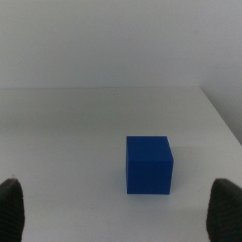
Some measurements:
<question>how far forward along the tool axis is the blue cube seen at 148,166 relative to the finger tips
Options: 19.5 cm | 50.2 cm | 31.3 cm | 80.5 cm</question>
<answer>19.5 cm</answer>
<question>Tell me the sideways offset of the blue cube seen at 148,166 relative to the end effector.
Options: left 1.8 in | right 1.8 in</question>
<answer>right 1.8 in</answer>
